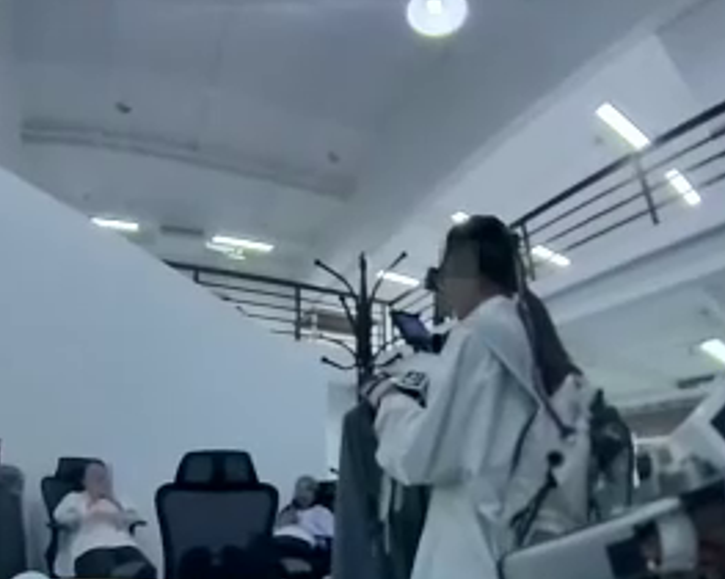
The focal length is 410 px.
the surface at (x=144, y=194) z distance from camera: 19.8 feet
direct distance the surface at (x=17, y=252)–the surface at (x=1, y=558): 7.0 feet
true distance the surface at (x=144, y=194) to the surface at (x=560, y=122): 18.5 feet
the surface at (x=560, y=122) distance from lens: 16.0 feet
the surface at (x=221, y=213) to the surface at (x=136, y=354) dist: 14.4 feet
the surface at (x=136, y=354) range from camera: 8.8 feet
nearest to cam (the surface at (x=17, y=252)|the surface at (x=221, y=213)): the surface at (x=17, y=252)
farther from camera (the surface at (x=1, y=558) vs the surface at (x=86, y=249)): the surface at (x=86, y=249)
